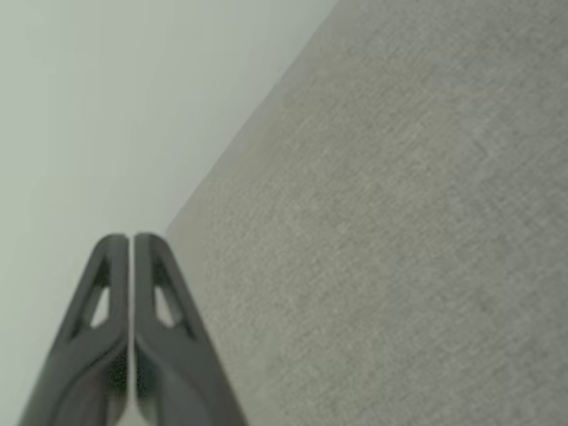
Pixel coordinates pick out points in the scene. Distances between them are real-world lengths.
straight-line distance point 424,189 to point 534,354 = 3.3 inches.
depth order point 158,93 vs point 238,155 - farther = Point 158,93.
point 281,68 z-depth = 25.8 inches.
